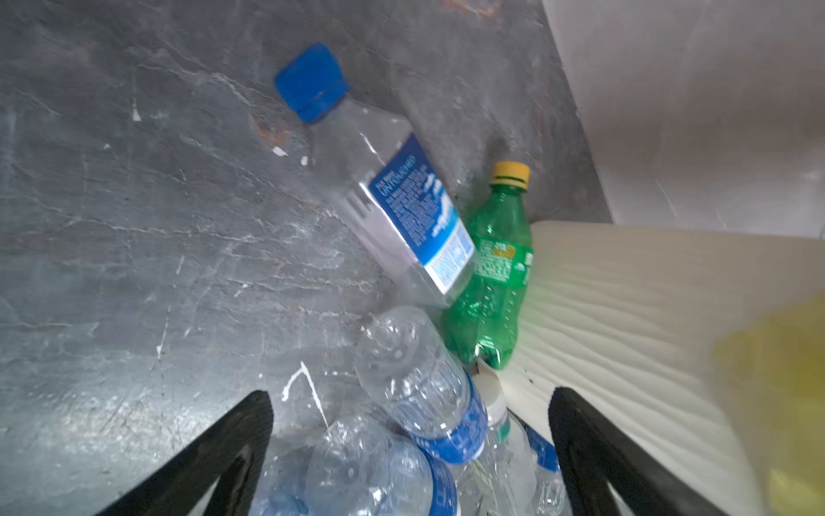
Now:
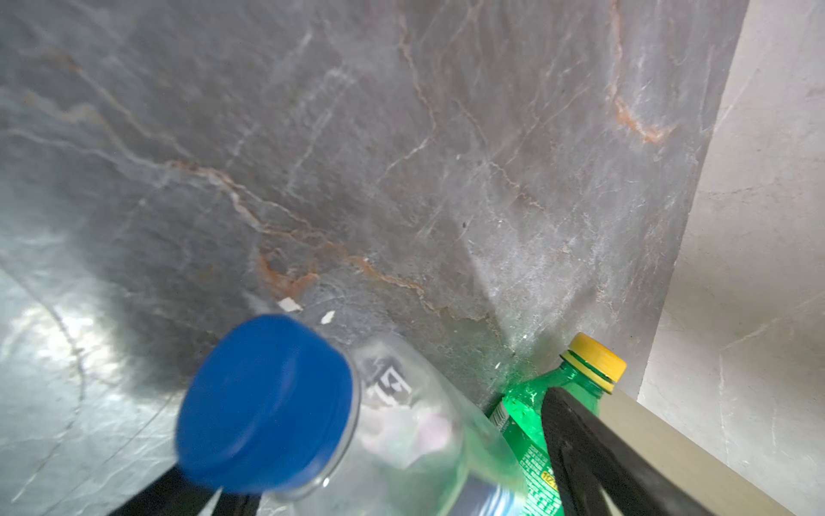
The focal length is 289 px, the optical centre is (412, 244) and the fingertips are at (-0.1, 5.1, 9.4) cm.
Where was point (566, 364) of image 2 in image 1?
[494, 189]
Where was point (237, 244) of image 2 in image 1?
[241, 114]
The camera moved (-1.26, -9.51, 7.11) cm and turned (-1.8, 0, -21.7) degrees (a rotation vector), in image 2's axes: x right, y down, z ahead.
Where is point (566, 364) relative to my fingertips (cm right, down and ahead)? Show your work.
In image 1: (494, 189)
Lens distortion: small, but non-square pixels can throw off triangulation
Depth by eye ≈ 18.6 cm
Right of the camera ≈ 10.0 cm
Down from the camera ≈ 7.2 cm
Offset = (right, down, depth) - fingertips = (10.0, 7.2, 18.6) - (-0.1, 5.1, 9.4) = (10.1, 2.1, 9.2) cm
Is that point where the fingertips would close? no
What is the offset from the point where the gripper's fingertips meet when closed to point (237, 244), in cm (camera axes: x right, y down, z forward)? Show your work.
In image 1: (241, 114)
Lens distortion: small
Without the rotation = (241, 114) rotated by (1.8, 0, 21.7) degrees = (301, 48)
Disparity in y = 48 - 244 = -196 px
Pixels from centre = 48 - 244 = -196 px
Depth = (focal length · move down - pixels from centre · move ahead) / disparity = (289 · (-9.51) - (-196) · 7.11) / (-196) = (-2748.39 - (-1393.56)) / (-196) = -1354.83 / (-196) = 6.9 cm
Right of the camera = (x - centre x) · depth / focal length = (237 - 412) · 6.9 / 289 = -4.2 cm
Down from the camera = (y - centre y) · depth / focal length = (244 - 244) · 6.9 / 289 = 0.0 cm
Offset = (right, down, depth) - fingertips = (-4.2, 0.0, 6.9) - (-0.1, 5.1, 9.4) = (-4.1, -5.1, -2.5) cm
Is that point where the fingertips would close? no
